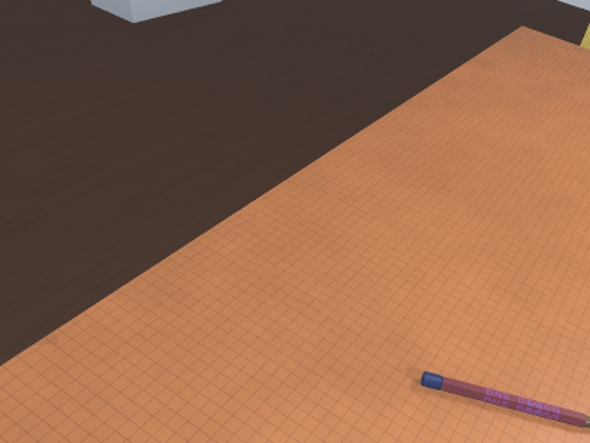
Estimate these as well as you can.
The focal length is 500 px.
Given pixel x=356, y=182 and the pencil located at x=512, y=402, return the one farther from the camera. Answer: pixel x=356, y=182
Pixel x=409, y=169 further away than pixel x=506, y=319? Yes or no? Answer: yes
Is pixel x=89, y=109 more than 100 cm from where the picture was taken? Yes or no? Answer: yes
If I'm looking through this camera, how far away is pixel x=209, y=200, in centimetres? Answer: 167.5 cm
